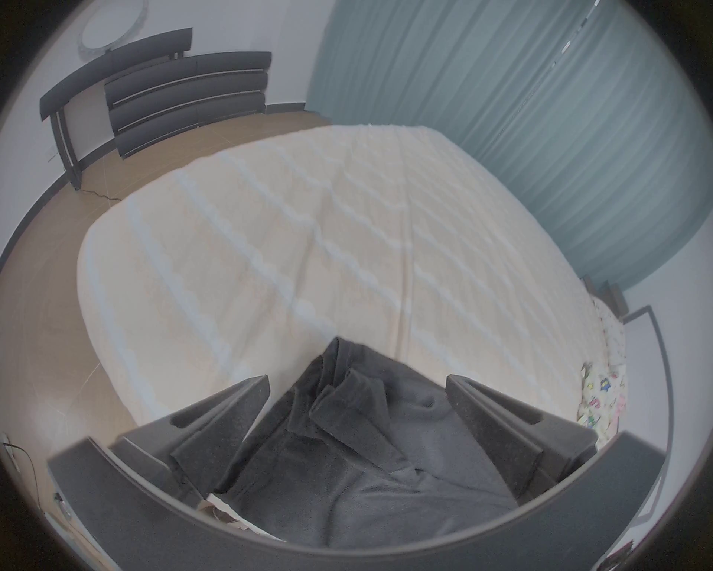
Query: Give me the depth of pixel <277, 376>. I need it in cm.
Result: I'd say 14.0 cm.
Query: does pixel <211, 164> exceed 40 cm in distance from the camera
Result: Nope.
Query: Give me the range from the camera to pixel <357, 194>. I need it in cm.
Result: It's 29.3 cm away.
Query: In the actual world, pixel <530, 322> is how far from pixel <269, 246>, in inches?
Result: About 18.7 in, straight-line.
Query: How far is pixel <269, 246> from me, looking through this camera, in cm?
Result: It's roughly 19.4 cm from the lens.
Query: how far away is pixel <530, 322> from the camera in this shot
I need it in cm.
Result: Its depth is about 30.5 cm.
